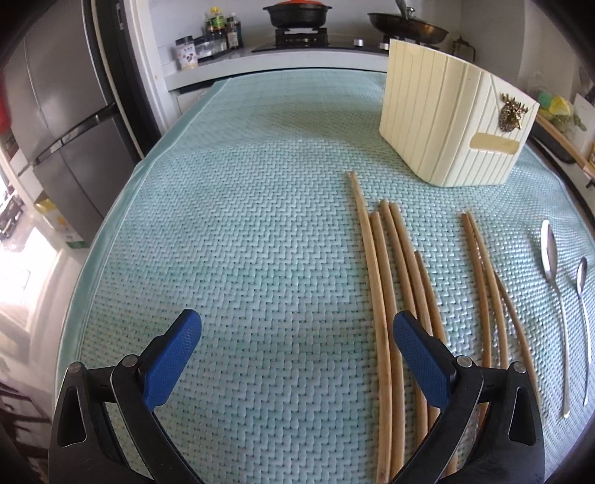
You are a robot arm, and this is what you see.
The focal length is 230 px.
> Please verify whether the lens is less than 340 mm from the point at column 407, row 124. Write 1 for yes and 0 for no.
1
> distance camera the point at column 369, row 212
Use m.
That's 0.174 m.
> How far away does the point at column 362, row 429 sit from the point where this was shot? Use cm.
Estimated at 8.9 cm.
